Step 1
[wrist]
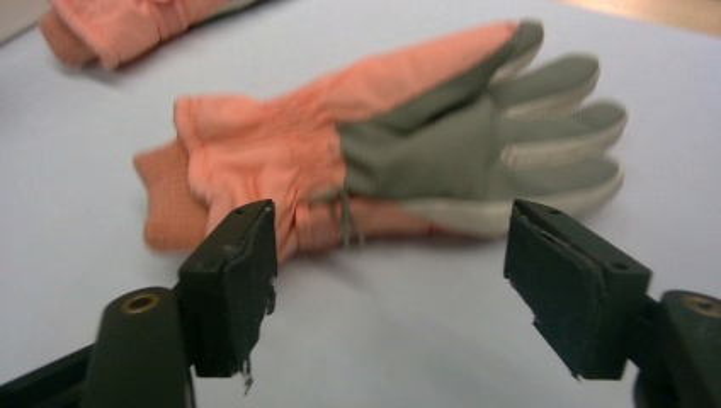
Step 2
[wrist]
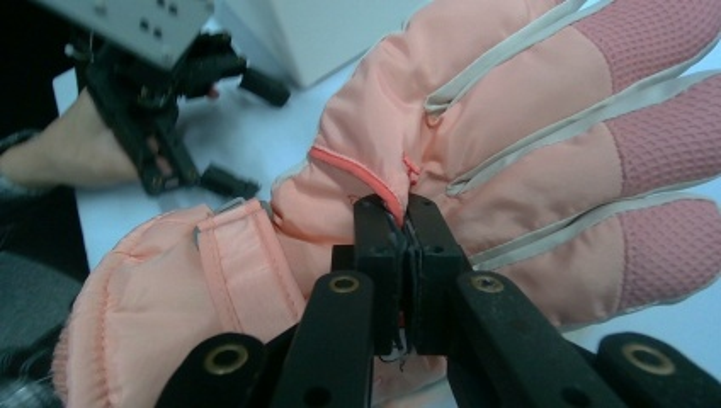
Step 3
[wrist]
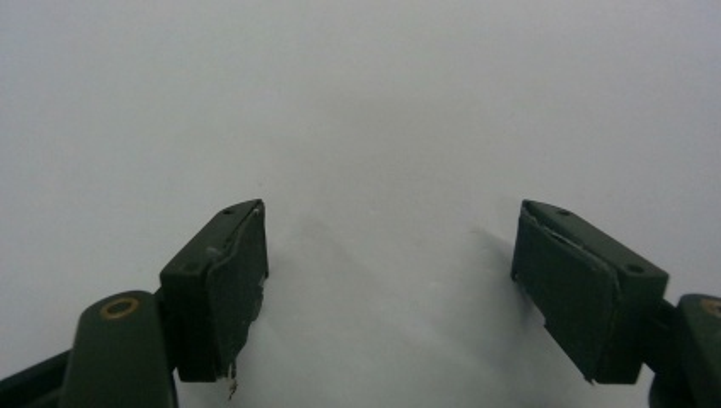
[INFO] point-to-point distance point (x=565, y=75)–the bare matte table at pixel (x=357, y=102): 0.093 m
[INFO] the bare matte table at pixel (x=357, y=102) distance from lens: 0.150 m
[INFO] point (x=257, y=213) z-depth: 0.090 m
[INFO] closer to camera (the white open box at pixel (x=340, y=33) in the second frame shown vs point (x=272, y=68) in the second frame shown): the white open box at pixel (x=340, y=33) in the second frame shown
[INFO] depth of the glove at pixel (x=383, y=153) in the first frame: 0.152 m
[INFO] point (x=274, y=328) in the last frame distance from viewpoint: 0.107 m
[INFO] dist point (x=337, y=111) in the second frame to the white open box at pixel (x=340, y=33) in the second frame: 0.215 m
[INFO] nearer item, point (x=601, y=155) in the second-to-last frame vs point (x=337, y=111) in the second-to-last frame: point (x=601, y=155) in the second-to-last frame
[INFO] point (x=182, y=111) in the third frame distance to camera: 0.145 m
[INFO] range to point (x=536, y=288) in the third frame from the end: 0.085 m
